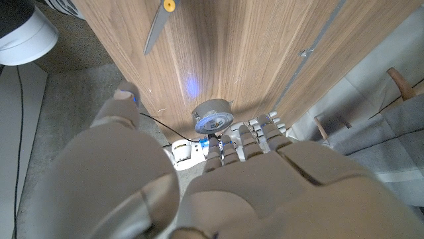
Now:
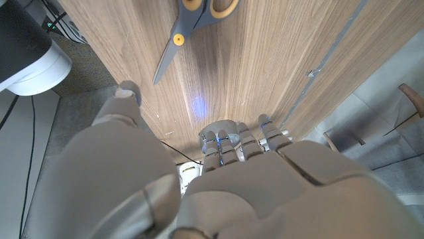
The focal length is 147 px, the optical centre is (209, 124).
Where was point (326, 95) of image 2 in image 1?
[318, 78]
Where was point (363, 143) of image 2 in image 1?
[349, 126]
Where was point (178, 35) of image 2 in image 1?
[168, 0]
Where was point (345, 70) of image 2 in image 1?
[338, 51]
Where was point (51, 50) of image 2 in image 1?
[34, 17]
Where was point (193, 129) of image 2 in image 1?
[186, 107]
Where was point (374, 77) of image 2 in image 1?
[366, 60]
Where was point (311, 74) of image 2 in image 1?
[304, 54]
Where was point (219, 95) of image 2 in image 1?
[212, 71]
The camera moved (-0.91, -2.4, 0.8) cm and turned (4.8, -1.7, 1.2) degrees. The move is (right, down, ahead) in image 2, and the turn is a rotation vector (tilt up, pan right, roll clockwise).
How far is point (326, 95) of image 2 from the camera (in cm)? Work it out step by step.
In image 1: (318, 78)
Lens distortion: small
With the camera's turn undone = (318, 78) rotated by (-4.8, 1.7, -1.2) degrees = (321, 88)
Disparity in y = 88 - 95 = -7 px, too small to triangulate
Depth ≈ 53.9 cm
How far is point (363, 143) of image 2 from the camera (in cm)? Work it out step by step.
In image 1: (349, 126)
Lens distortion: small
With the camera's turn undone = (349, 126) rotated by (-4.8, 1.7, -1.2) degrees = (358, 136)
Disparity in y = 136 - 143 = -7 px, too small to triangulate
Depth ≈ 60.2 cm
